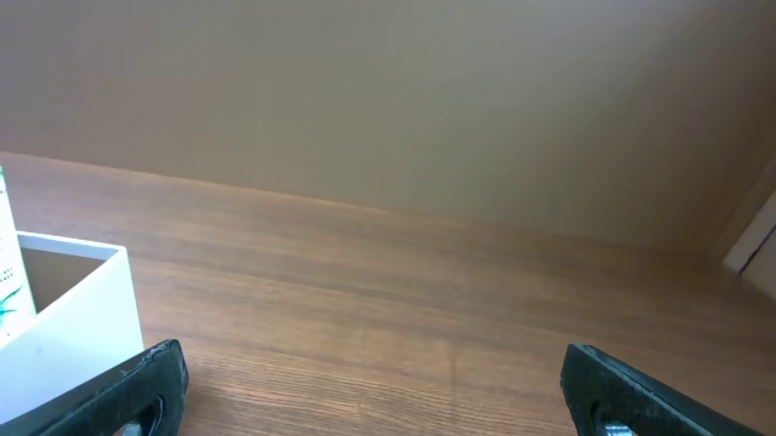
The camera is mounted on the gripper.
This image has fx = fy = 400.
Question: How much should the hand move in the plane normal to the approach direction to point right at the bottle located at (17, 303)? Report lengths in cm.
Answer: 23.1 cm to the left; 8.0 cm down

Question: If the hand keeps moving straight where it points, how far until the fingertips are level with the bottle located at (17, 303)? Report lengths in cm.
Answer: 12.6 cm

